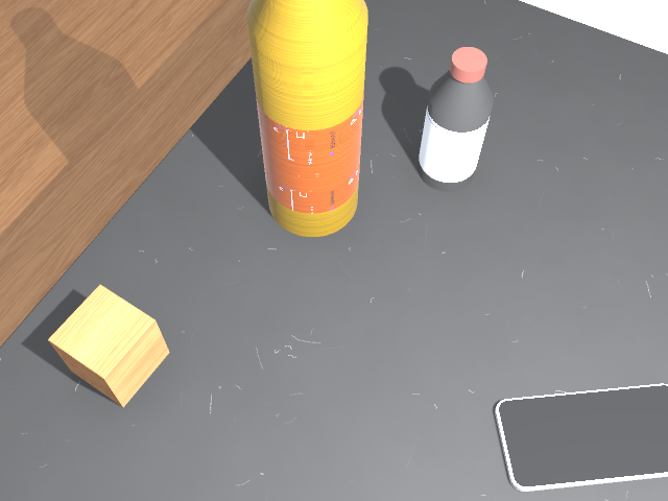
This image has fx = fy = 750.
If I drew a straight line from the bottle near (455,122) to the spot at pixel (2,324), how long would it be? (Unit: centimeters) About 115.7 centimeters
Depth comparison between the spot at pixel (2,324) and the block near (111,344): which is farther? The spot at pixel (2,324)
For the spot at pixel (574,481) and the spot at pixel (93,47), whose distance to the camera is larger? The spot at pixel (93,47)
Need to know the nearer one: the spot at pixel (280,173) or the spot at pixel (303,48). The spot at pixel (303,48)
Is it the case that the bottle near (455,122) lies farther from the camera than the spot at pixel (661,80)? No
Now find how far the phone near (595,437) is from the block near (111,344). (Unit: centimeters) About 39.6 centimeters
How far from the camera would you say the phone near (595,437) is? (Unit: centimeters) About 61.3 centimeters
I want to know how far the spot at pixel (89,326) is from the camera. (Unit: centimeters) About 60.0 centimeters
